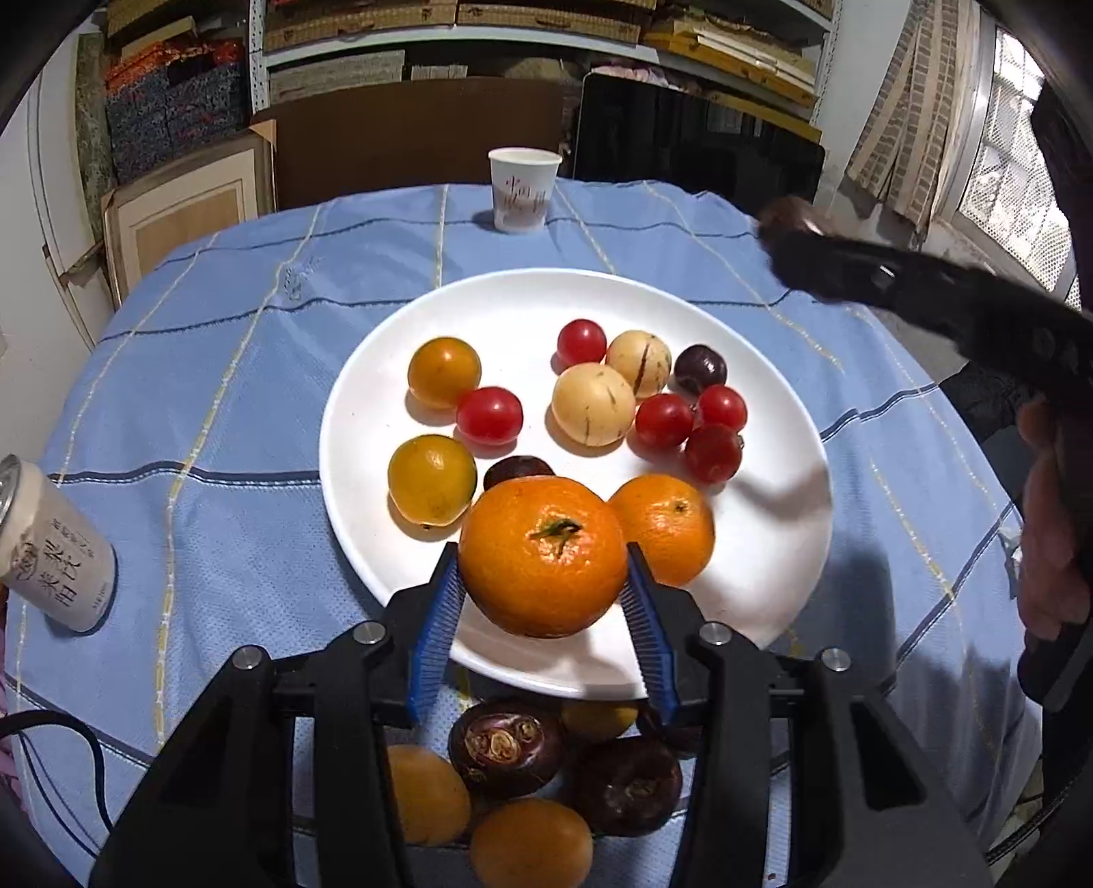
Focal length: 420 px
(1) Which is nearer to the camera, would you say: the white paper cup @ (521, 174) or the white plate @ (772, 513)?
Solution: the white plate
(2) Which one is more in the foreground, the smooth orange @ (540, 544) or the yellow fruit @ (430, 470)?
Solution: the smooth orange
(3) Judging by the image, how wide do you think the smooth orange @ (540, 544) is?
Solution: 4.2 centimeters
